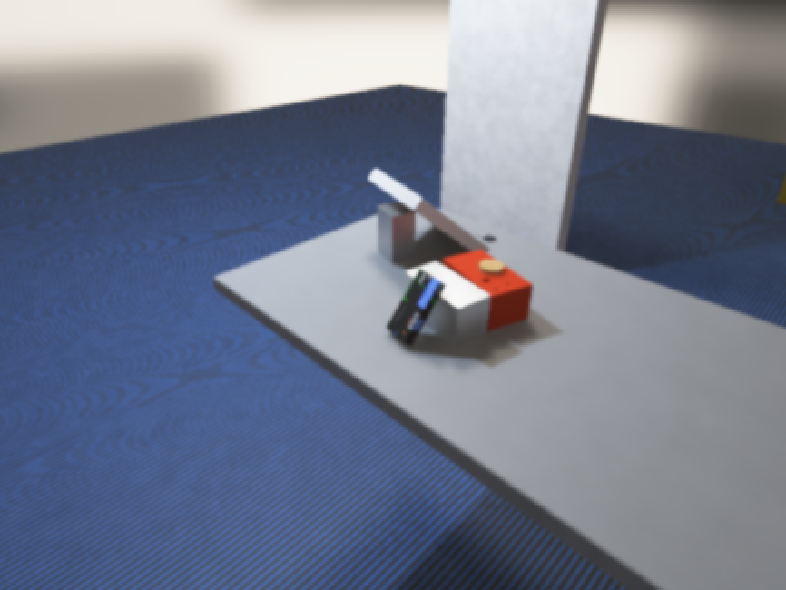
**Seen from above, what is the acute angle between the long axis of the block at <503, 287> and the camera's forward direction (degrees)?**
27 degrees.

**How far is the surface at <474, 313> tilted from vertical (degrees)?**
1 degree.

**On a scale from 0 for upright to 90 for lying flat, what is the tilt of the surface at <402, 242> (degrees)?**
0 degrees.

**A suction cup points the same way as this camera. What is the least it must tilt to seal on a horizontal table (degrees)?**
59 degrees.

